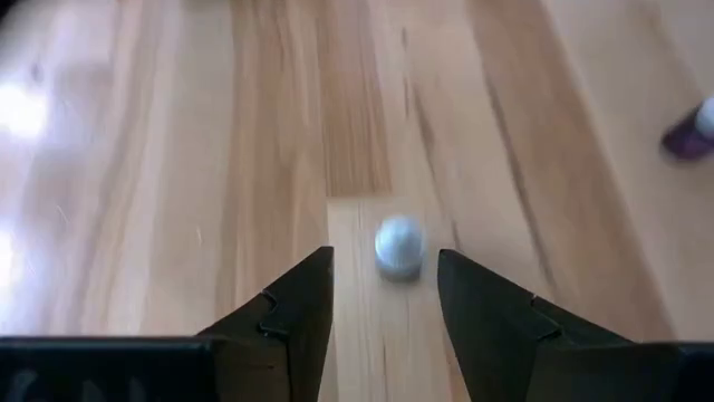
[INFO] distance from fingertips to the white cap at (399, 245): 1.4 centimetres.
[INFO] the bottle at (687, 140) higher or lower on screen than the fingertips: Higher.
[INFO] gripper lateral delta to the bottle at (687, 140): Right 12.9 centimetres.
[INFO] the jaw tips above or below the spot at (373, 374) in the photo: Above.
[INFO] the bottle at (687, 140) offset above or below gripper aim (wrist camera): Up 2.9 centimetres.
